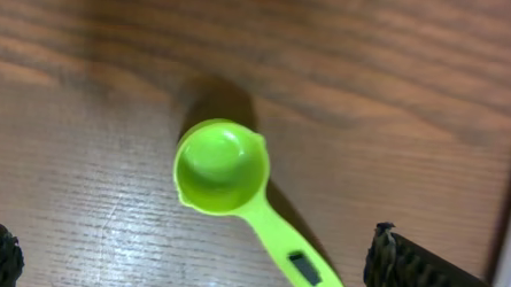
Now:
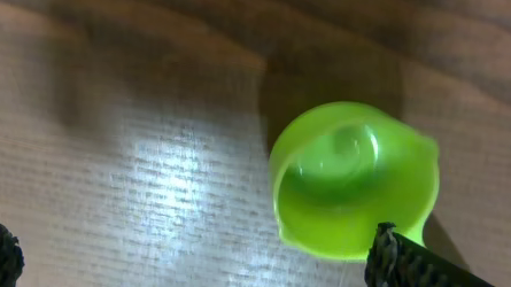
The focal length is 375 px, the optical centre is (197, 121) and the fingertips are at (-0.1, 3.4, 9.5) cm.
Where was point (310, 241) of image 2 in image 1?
[199, 205]
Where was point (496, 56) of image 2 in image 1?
[302, 93]
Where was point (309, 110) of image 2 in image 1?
[197, 124]
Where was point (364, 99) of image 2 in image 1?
[231, 118]
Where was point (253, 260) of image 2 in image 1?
[170, 232]
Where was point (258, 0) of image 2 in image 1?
[165, 60]
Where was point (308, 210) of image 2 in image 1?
[200, 189]
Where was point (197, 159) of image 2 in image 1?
[130, 161]
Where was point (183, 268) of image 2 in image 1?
[122, 243]
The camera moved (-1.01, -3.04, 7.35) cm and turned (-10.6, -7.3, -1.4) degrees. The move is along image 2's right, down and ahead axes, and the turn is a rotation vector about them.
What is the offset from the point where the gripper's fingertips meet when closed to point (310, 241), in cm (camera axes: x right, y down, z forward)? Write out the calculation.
In image 1: (199, 205)
Lens distortion: small
Without the rotation = (199, 205) rotated by (10.6, 7.3, 1.4) degrees = (245, 135)
Shift in y = 135 - 241 = -106 px
Pixels from centre = 135 - 121 = 14 px
Depth = (focal length × move down - pixels from centre × move ahead) / shift = (375 × (-3.04) - 14 × 7.35) / (-106) = (-1140 - 102.9) / (-106) = -1242.9 / (-106) = 11.7 cm
Right of the camera = (x - centre x) × depth / focal length = (310 - 197) × 11.7 / 375 = 3.5 cm
Down from the camera = (y - centre y) × depth / focal length = (241 - 121) × 11.7 / 375 = 3.7 cm
From the fingertips = (right, down, depth) - fingertips = (3.5, 3.7, 11.7) - (-0.1, 3.4, 9.5) = (3.6, 0.3, 2.2) cm
Between the fingers? no
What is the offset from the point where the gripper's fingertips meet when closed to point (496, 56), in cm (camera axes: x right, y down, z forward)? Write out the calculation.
In image 1: (302, 93)
Lens distortion: small
Without the rotation = (302, 93) rotated by (10.6, 7.3, 1.4) degrees = (362, 22)
Shift in x = 362 - 496 = -134 px
Pixels from centre = 362 - 197 = 165 px
Depth = (focal length × move right - pixels from centre × move ahead) / shift = (375 × (-1.01) - 165 × 7.35) / (-134) = (-378.75 - 1212.75) / (-134) = -1591.5 / (-134) = 11.9 cm
Right of the camera ≈ 9.7 cm
Down from the camera ≈ -2.1 cm
From the fingertips = (right, down, depth) - fingertips = (9.7, -2.1, 11.9) - (-0.1, 3.4, 9.5) = (9.8, -5.5, 2.4) cm
Between the fingers? no
